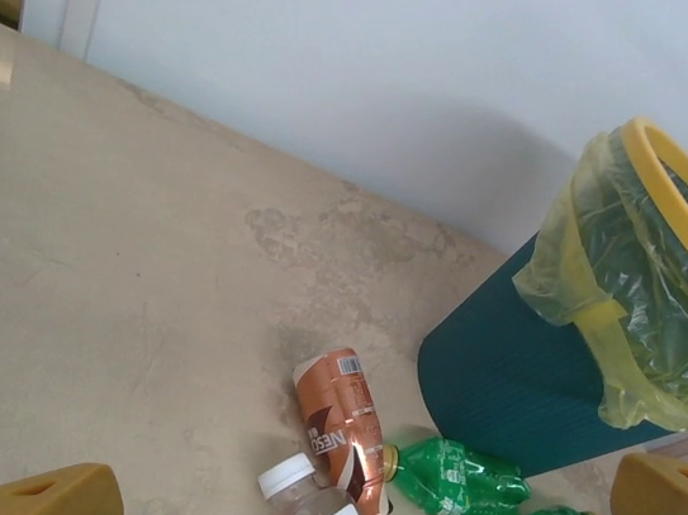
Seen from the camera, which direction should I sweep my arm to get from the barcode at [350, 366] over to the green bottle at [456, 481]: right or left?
right
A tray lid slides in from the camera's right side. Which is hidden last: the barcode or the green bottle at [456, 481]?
the barcode
